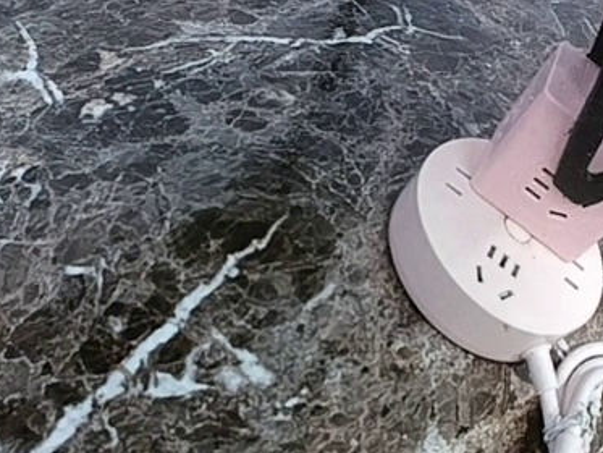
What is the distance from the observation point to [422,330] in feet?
0.72

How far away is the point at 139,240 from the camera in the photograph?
0.673 feet

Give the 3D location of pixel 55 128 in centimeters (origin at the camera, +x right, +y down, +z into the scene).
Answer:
(-10.6, -4.4, 22.3)

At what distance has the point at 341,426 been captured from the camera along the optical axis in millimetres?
187

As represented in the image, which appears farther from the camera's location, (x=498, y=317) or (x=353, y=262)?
(x=353, y=262)

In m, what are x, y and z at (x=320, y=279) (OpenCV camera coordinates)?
(0.008, 0.021, 0.219)

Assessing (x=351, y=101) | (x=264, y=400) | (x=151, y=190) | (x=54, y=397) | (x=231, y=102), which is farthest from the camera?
(x=351, y=101)

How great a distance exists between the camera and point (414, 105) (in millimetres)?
300

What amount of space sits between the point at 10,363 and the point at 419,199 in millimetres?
164

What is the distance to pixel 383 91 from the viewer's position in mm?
299

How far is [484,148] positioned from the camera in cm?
25.1

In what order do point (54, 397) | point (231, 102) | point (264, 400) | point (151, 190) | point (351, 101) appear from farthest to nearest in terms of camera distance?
1. point (351, 101)
2. point (231, 102)
3. point (151, 190)
4. point (264, 400)
5. point (54, 397)

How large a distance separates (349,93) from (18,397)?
0.22 m

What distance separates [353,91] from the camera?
0.956 ft

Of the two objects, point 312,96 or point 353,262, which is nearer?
point 353,262

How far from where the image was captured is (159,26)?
10.99 inches

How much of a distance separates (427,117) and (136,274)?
0.18m

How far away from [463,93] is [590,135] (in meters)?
0.16

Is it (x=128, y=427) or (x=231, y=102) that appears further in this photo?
(x=231, y=102)

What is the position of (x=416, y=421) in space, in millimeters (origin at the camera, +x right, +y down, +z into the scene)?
(44, 72, 196)

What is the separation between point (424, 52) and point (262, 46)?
4.29 inches

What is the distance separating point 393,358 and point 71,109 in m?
0.17

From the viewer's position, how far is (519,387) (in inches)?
8.59
